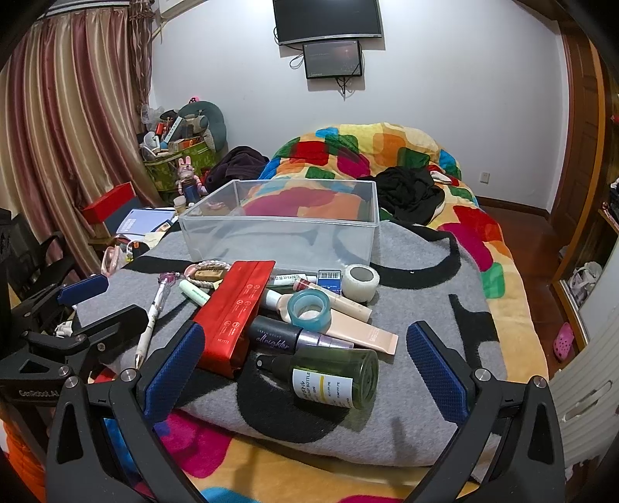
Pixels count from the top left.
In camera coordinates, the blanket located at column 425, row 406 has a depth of 141 mm.
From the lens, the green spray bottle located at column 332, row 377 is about 130 mm away.
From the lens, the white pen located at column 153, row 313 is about 231 mm away.
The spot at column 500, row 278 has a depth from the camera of 398 mm.
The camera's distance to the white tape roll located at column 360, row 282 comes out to 234 mm.
